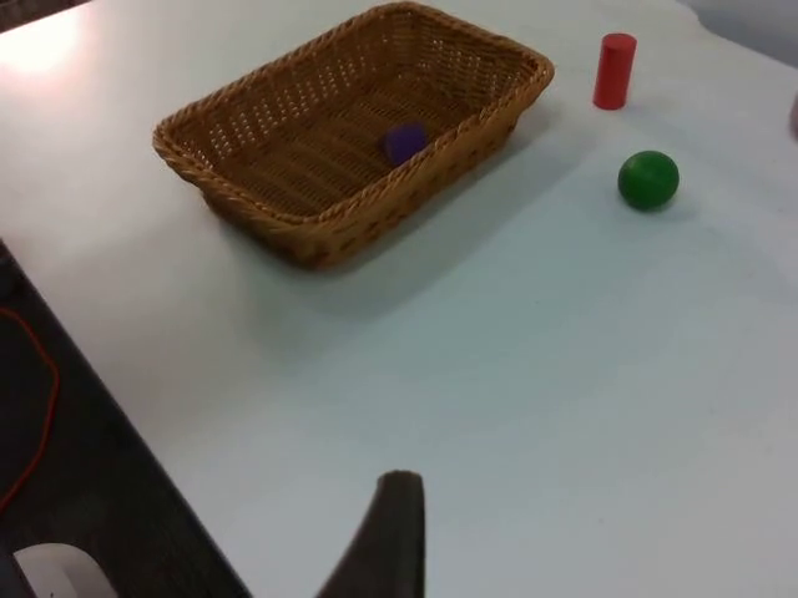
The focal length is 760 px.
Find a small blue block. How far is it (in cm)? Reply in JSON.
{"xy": [405, 140], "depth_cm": 61.7}
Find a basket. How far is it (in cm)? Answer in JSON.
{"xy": [281, 150], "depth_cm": 66.2}
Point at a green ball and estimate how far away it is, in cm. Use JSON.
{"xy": [650, 173], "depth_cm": 57.3}
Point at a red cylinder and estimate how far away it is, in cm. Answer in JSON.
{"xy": [619, 46], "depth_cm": 65.3}
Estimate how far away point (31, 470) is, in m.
1.315
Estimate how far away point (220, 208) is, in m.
0.613
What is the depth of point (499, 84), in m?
0.667
